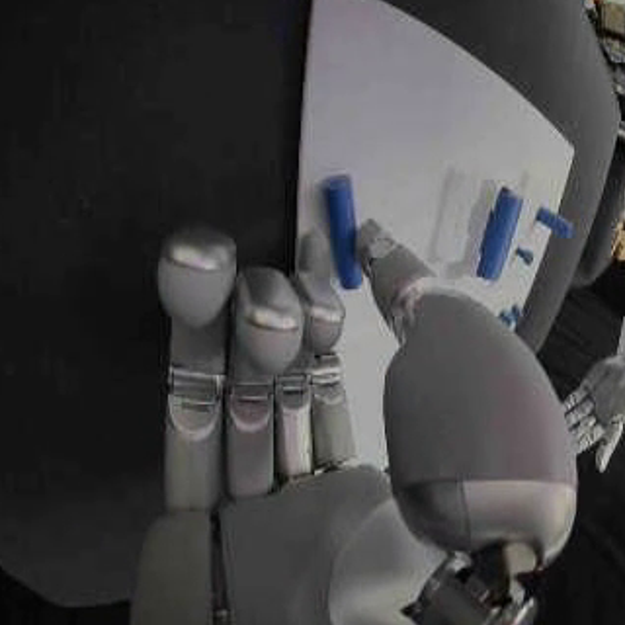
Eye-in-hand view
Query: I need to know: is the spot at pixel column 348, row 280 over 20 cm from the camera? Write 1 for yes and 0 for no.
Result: 0
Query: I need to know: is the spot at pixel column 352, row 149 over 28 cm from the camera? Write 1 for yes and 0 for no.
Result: 0
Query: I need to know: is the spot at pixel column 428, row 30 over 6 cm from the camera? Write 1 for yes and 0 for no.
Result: 1
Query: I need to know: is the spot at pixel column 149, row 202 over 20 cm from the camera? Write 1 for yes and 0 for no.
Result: 0
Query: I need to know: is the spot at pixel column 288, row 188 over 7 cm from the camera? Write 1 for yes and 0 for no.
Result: 1
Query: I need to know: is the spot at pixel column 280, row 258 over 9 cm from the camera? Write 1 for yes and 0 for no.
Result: 1
